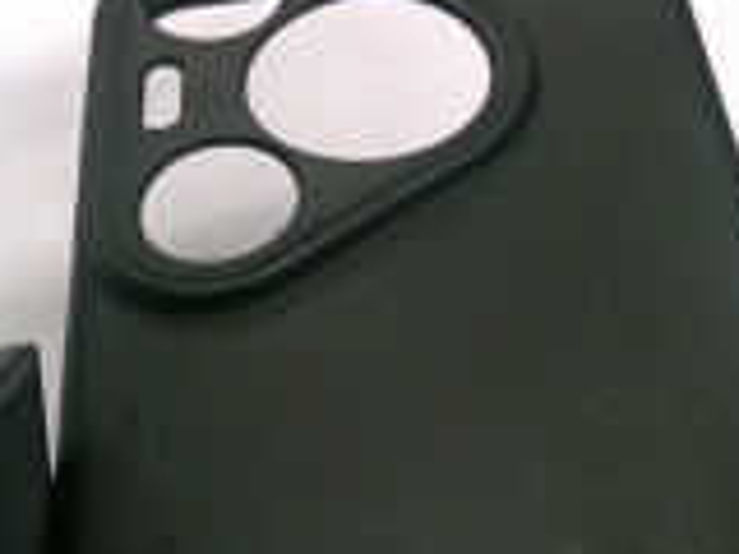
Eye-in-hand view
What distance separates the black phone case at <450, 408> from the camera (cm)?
roughly 9.1 centimeters
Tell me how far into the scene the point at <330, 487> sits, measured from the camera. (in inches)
roughly 3.4 inches
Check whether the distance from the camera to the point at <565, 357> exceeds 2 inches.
yes
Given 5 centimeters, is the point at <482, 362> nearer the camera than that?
no
